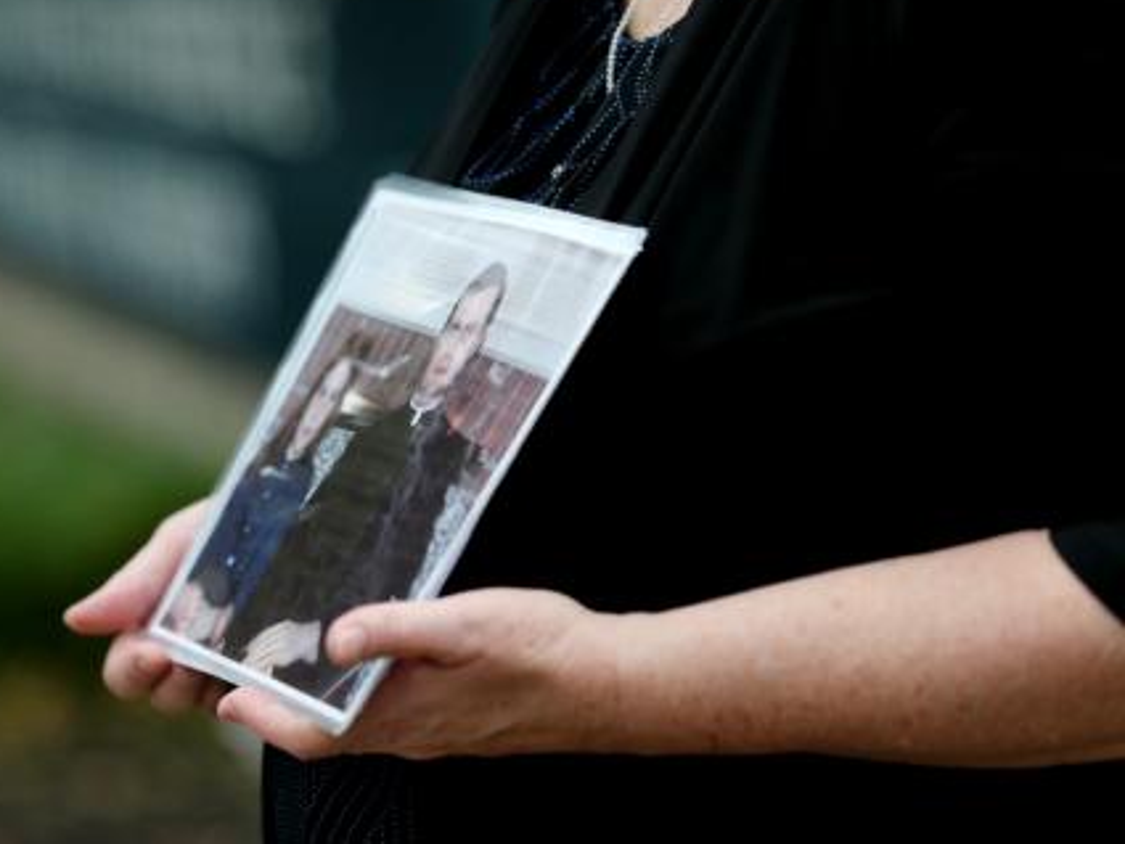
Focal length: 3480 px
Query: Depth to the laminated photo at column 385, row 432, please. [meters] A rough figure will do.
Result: About 0.99 m.
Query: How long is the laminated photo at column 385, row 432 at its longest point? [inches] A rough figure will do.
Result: About 6 in.
